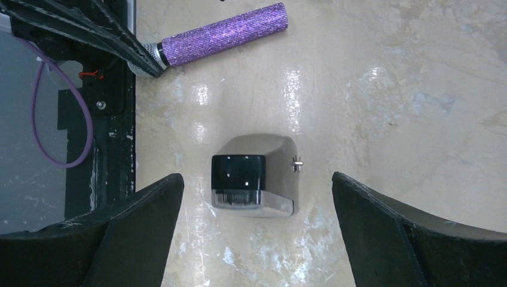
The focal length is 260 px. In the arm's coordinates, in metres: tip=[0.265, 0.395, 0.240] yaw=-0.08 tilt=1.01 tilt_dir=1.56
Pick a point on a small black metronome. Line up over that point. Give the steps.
Small black metronome: pixel (254, 177)
Spot straight below the gripper: (259, 193)
Error right in the picture ≈ -0.004 m
Error up in the picture ≈ 0.012 m
Picture right, in the arm's axes = (cos(yaw), sin(yaw)) = (cos(-0.08), sin(-0.08)) = (0.997, -0.080)
Picture up, in the arm's axes = (-sin(yaw), cos(yaw)) = (0.080, 0.997)
Move = error right * picture right + error up * picture up = -0.004 * (0.997, -0.080) + 0.012 * (0.080, 0.997) = (-0.003, 0.012) m
Target = tip + move = (0.265, 0.395) + (-0.003, 0.012) = (0.262, 0.407) m
Distance to move = sqrt((-0.003)^2 + 0.012^2) = 0.012 m
Lined up before the move (within 0.02 m)? 0.012 < 0.02, so yes
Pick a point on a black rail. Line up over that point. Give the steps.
Black rail: pixel (113, 120)
Spot straight below the gripper: (259, 193)
Error right in the picture ≈ -0.250 m
Error up in the picture ≈ 0.117 m
Picture right, in the arm's axes = (cos(yaw), sin(yaw)) = (cos(-0.08), sin(-0.08)) = (0.997, -0.080)
Picture up, in the arm's axes = (-sin(yaw), cos(yaw)) = (0.080, 0.997)
Move = error right * picture right + error up * picture up = -0.250 * (0.997, -0.080) + 0.117 * (0.080, 0.997) = (-0.240, 0.137) m
Target = tip + move = (0.265, 0.395) + (-0.240, 0.137) = (0.025, 0.532) m
Distance to move = sqrt((-0.240)^2 + 0.137^2) = 0.276 m
Lined up before the move (within 0.02 m)? 0.276 >= 0.02, so no
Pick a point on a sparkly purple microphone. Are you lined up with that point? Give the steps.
Sparkly purple microphone: pixel (224, 33)
Spot straight below the gripper: (259, 193)
Error right in the picture ≈ -0.065 m
Error up in the picture ≈ 0.225 m
Picture right, in the arm's axes = (cos(yaw), sin(yaw)) = (cos(-0.08), sin(-0.08)) = (0.997, -0.080)
Picture up, in the arm's axes = (-sin(yaw), cos(yaw)) = (0.080, 0.997)
Move = error right * picture right + error up * picture up = -0.065 * (0.997, -0.080) + 0.225 * (0.080, 0.997) = (-0.047, 0.230) m
Target = tip + move = (0.265, 0.395) + (-0.047, 0.230) = (0.218, 0.625) m
Distance to move = sqrt((-0.047)^2 + 0.230^2) = 0.235 m
Lined up (within 0.02 m)? 0.235 >= 0.02, so no
